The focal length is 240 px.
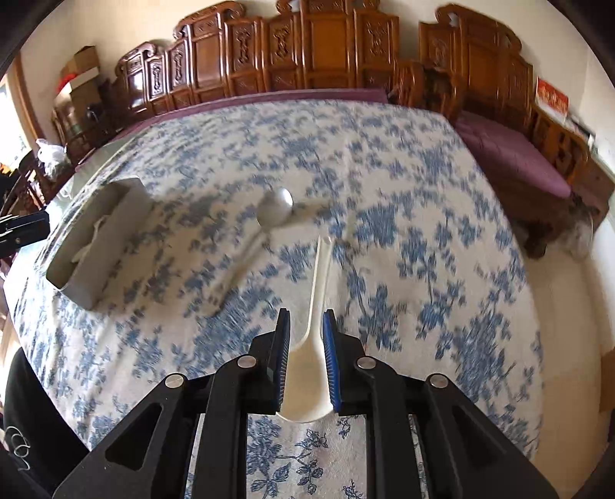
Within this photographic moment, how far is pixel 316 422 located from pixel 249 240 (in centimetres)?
19.2

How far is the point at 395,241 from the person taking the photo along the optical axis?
0.237 meters

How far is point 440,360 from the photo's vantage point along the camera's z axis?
0.161m

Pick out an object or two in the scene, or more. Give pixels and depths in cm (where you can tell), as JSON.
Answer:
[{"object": "tray", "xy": [112, 214], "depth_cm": 23.4}, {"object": "white spoon", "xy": [311, 361], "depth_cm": 16.3}, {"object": "purple cushioned bench", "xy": [511, 161]}]

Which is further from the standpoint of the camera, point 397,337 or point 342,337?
point 397,337

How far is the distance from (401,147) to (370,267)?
0.262m

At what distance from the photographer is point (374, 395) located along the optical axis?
6.1 centimetres

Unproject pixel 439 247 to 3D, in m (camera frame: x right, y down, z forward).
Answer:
(0.145, -0.013, 0.228)

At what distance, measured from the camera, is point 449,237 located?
23.4 centimetres

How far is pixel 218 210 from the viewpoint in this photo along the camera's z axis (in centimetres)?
29.0

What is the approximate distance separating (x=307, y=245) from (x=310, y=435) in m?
0.177

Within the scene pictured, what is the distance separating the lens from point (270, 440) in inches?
5.41

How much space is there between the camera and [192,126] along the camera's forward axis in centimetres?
52.6

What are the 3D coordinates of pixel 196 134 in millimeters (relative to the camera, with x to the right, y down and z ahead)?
(-267, -303, 474)

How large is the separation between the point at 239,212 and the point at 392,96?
97.1 centimetres

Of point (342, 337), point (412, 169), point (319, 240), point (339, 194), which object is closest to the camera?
point (342, 337)

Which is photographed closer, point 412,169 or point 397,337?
point 397,337

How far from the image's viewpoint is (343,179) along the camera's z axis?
305 mm
